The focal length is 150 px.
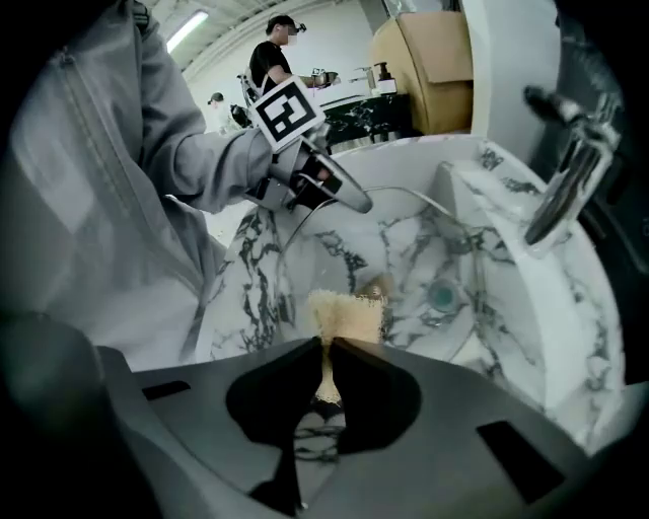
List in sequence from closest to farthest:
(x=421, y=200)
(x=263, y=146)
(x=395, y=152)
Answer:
(x=263, y=146) → (x=395, y=152) → (x=421, y=200)

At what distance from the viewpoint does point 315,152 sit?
5.94 inches

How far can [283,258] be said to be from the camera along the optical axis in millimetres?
299

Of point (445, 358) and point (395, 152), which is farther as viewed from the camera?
point (395, 152)

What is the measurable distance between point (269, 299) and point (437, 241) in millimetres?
354

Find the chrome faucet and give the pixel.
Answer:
(568, 172)

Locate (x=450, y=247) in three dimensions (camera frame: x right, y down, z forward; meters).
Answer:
(0.251, -0.028, 0.256)

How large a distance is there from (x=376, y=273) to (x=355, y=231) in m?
0.126

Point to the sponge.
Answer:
[345,315]

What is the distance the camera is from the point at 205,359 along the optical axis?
117 millimetres

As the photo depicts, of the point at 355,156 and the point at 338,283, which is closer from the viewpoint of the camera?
the point at 355,156

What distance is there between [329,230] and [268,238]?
0.533ft

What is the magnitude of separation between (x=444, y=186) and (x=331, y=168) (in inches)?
8.66

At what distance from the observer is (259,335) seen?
0.189 metres

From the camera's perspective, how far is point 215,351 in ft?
0.402

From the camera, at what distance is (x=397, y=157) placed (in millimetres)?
225

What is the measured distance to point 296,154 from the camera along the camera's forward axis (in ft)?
0.472

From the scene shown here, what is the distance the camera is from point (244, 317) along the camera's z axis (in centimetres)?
17.6

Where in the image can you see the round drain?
(443, 295)

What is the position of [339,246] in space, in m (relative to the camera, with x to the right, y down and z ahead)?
(0.032, -0.035, 0.364)

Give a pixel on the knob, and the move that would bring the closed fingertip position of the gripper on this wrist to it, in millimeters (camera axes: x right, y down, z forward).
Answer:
(377, 295), offset (106, 12, 171)
